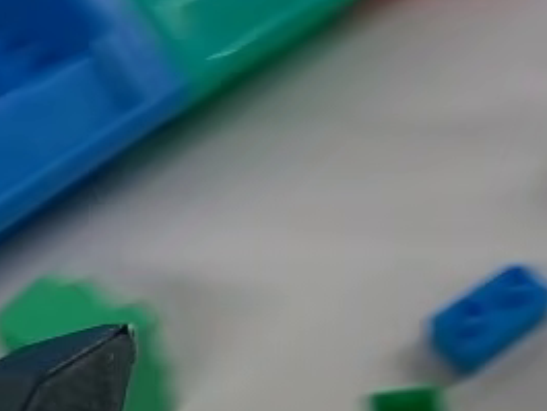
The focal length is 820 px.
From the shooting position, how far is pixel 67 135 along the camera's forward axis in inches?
9.16

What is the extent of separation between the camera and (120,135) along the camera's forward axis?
0.242 m

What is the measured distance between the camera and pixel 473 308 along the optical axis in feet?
0.654

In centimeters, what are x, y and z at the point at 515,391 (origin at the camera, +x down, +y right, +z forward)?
(4.3, 5.6, 18.3)

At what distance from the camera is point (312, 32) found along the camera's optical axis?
33.3 cm

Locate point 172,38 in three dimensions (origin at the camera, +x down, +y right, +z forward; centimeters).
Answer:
(-4.9, -3.0, 25.5)

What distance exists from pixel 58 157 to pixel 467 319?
117mm

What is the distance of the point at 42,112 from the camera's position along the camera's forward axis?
23.1 cm

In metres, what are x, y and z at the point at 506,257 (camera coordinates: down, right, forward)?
(0.014, 0.064, 0.220)

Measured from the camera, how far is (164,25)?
0.255 meters

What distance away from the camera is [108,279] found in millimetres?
231

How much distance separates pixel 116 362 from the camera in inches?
3.75

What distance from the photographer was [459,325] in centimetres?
19.5

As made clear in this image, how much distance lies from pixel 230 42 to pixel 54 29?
0.174 feet
